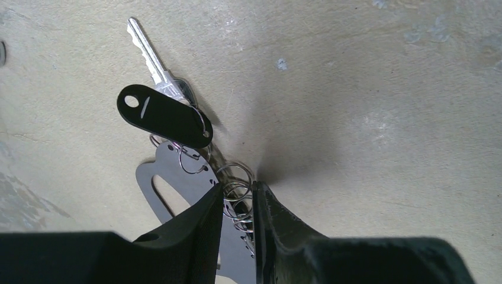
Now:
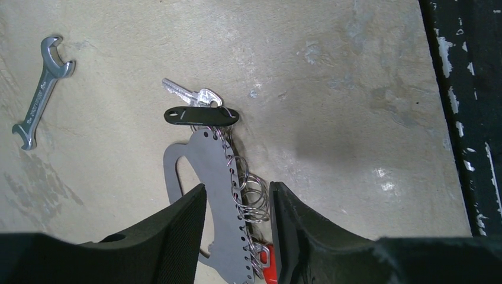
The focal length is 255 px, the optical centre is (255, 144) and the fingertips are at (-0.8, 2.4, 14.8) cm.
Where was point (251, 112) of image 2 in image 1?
[280, 91]
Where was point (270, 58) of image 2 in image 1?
[308, 6]
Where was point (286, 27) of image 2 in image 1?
out of view
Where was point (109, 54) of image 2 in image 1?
[51, 25]
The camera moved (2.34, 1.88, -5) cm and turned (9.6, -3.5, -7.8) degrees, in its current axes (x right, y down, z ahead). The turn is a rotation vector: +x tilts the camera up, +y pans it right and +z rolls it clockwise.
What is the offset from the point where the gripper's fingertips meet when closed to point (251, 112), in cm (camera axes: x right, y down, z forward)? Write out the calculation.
In image 1: (280, 91)
Lens distortion: small
With the camera's turn undone = (280, 91) rotated by (-9.6, 3.5, 7.8) degrees = (299, 139)
Shift in x = 299 - 251 = 48 px
Pixels from centre = 299 - 255 = 44 px
Depth = (focal length * move right - pixels from centre * move ahead) / shift = (255 * 2.34 - 44 * (-5)) / 48 = (596.7 - (-220)) / 48 = 816.7 / 48 = 17.0 cm
Right of the camera = (x - centre x) * depth / focal length = (251 - 255) * 17.0 / 255 = -0.3 cm
Down from the camera = (y - centre y) * depth / focal length = (112 - 144) * 17.0 / 255 = -2.1 cm
Offset = (right, down, depth) - fingertips = (-0.3, -2.1, 17.0) - (-0.8, 2.4, 14.8) = (0.5, -4.5, 2.2) cm
Would the fingertips close on that exact spot? no
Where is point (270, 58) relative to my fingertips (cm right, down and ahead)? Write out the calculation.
In image 1: (308, 6)
Lens distortion: small
With the camera's turn undone = (308, 6) rotated by (-9.6, 3.5, 7.8) degrees = (335, 64)
Shift in x = 335 - 270 = 65 px
Pixels from centre = 335 - 255 = 80 px
Depth = (focal length * move right - pixels from centre * move ahead) / shift = (255 * 2.34 - 80 * (-5)) / 65 = (596.7 - (-400)) / 65 = 996.7 / 65 = 15.3 cm
Right of the camera = (x - centre x) * depth / focal length = (270 - 255) * 15.3 / 255 = 0.9 cm
Down from the camera = (y - centre y) * depth / focal length = (58 - 144) * 15.3 / 255 = -5.2 cm
Offset = (right, down, depth) - fingertips = (0.9, -5.2, 15.3) - (-0.8, 2.4, 14.8) = (1.7, -7.6, 0.5) cm
Would the fingertips close on that exact spot? no
